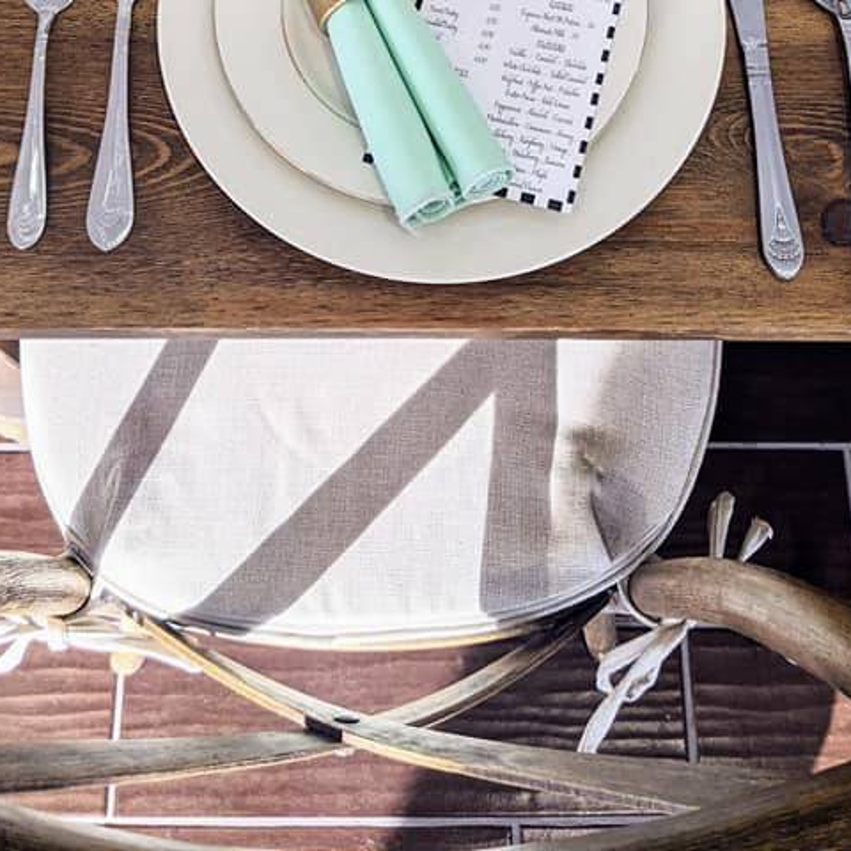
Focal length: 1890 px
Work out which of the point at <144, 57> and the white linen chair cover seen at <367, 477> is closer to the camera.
The point at <144, 57>
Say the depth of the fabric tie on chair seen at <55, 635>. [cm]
Approximately 114.9 cm
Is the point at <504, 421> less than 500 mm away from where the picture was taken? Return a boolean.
False
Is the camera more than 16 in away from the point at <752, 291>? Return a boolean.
True
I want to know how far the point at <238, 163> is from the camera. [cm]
Approximately 92.1 cm
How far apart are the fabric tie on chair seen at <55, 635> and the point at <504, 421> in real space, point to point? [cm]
Approximately 30.1 cm
